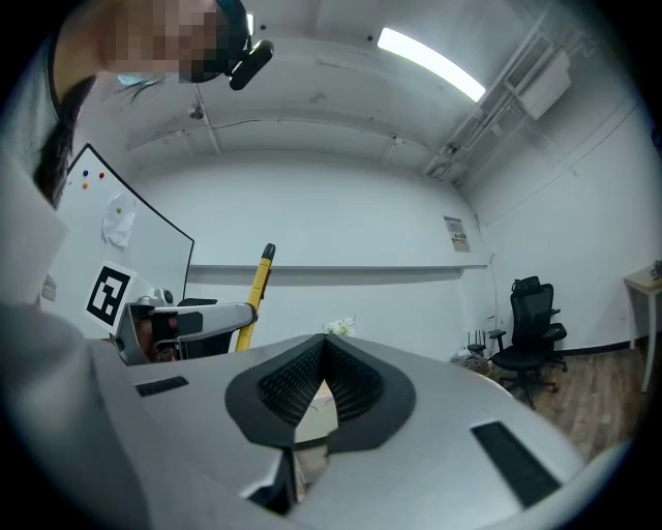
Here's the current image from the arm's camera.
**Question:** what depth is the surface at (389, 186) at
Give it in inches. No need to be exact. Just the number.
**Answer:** 74

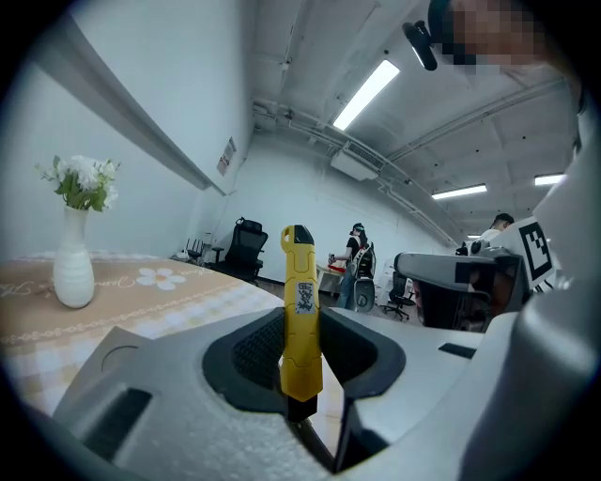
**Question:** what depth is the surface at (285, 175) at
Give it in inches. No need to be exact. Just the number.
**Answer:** 111

